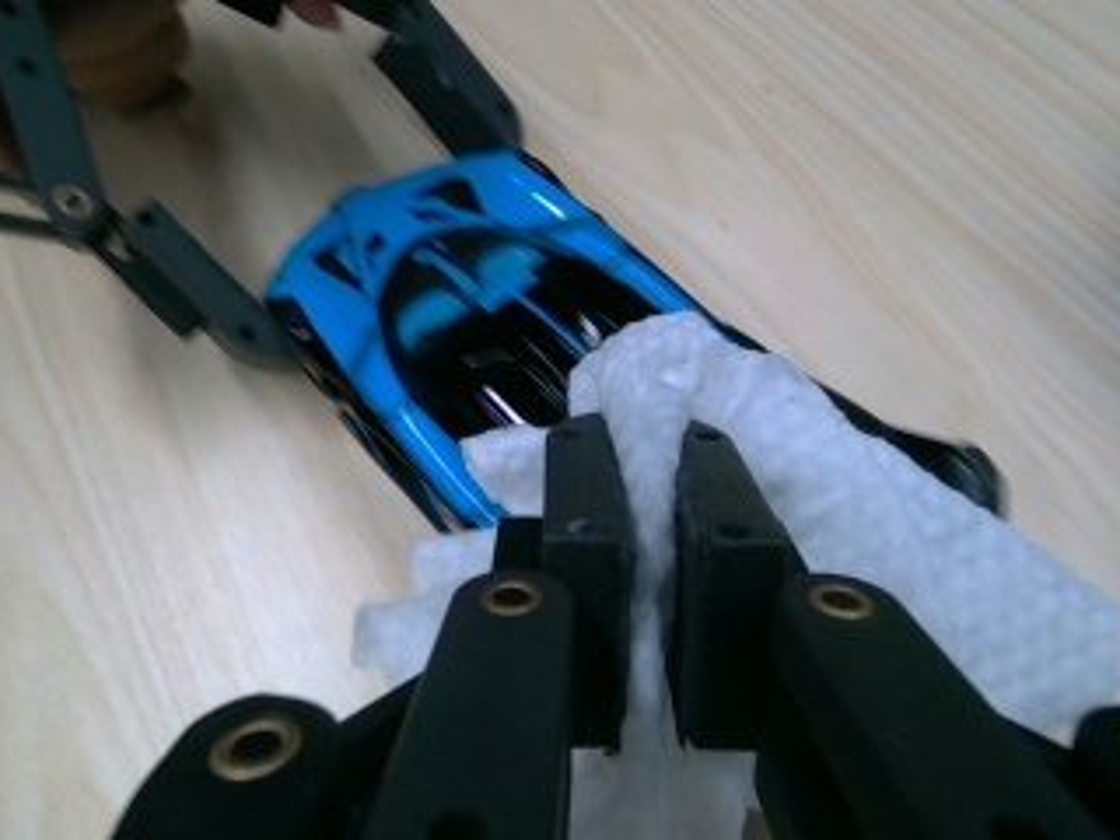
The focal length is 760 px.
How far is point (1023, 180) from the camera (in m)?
0.192
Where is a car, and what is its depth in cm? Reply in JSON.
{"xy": [460, 278], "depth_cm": 15.0}
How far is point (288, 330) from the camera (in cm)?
15.1
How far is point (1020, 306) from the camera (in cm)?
17.2
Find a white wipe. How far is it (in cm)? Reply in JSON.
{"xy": [1034, 631], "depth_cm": 9.5}
